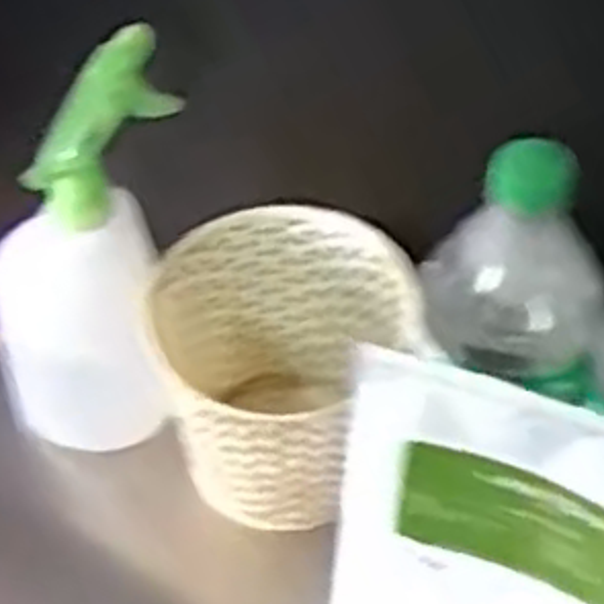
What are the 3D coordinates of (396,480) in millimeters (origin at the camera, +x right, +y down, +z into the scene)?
(41, 79, 574)

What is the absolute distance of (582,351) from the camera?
0.623 meters

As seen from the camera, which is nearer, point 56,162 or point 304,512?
point 56,162

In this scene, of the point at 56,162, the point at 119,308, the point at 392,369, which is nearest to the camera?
the point at 392,369

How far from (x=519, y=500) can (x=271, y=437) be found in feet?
0.490

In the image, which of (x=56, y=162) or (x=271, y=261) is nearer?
(x=56, y=162)

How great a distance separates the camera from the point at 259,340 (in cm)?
78.9

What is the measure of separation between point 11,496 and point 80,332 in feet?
1.956

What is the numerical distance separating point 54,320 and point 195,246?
0.292ft

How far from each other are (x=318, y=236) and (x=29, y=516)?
2.199ft

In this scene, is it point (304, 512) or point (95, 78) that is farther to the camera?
point (304, 512)

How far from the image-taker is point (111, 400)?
0.752 metres

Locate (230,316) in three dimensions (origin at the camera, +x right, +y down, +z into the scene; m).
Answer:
(-0.043, 0.009, 0.766)

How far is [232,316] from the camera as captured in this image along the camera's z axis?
76.6 cm

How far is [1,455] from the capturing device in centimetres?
124.5

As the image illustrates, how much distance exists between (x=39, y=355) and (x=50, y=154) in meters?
0.160

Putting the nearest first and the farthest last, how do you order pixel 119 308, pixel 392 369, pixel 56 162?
1. pixel 392 369
2. pixel 56 162
3. pixel 119 308

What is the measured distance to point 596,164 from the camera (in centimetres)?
62.4

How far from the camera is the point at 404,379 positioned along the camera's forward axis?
53.0 cm

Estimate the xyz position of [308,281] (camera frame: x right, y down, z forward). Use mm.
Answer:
(3, -12, 749)

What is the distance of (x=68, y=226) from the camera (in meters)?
0.639

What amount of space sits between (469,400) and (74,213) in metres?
0.229

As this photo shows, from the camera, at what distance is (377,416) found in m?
0.549
